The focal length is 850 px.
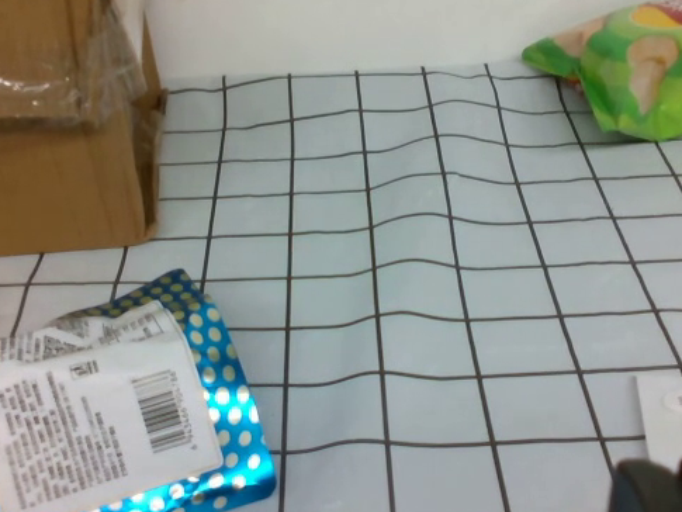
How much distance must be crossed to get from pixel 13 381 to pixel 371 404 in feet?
0.545

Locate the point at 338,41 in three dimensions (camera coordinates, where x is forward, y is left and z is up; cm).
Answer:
(64.1, 0.2, 15.8)

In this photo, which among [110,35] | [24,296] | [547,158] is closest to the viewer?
[110,35]

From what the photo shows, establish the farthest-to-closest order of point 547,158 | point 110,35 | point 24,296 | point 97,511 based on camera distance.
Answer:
1. point 547,158
2. point 24,296
3. point 110,35
4. point 97,511

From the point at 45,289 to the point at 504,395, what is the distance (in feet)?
0.848

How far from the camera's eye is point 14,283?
1.586 ft

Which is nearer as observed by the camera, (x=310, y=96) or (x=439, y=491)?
(x=439, y=491)

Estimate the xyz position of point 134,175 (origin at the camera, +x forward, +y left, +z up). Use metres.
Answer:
(0.470, 0.113, 0.044)

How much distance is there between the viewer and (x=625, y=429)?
1.348 feet

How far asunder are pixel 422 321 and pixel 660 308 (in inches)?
5.18

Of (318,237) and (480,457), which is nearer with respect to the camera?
(480,457)

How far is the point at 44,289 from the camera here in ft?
1.575

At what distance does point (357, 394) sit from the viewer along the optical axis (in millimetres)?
423

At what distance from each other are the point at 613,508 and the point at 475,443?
0.965 ft

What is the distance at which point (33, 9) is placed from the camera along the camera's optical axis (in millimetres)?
389

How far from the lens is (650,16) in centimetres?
59.7

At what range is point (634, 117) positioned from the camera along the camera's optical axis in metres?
0.577

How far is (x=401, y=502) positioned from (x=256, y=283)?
0.160 meters

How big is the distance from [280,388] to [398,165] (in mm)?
204

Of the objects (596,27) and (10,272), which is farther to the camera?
(596,27)

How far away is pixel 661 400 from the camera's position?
0.424 m

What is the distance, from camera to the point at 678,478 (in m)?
0.107

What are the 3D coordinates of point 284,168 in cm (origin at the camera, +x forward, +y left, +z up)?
(56.5, 3.7, 5.8)
